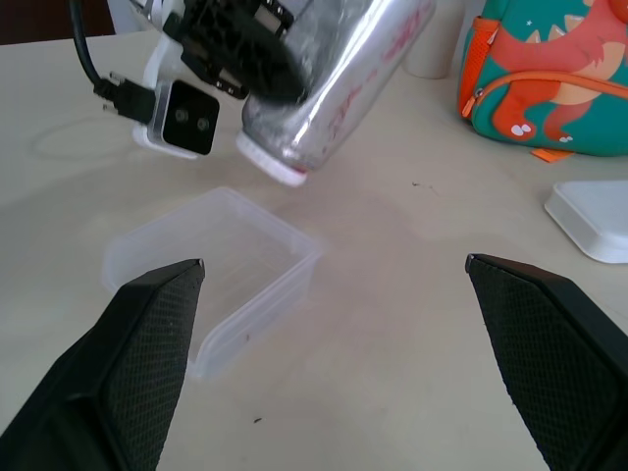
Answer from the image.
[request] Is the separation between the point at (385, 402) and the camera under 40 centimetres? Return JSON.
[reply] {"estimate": true}
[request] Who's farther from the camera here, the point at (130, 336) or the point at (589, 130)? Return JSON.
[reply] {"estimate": "point at (589, 130)"}
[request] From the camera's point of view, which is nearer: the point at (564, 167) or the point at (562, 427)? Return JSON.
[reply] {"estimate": "point at (562, 427)"}
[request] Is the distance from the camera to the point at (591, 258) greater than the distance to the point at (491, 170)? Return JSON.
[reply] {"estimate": false}
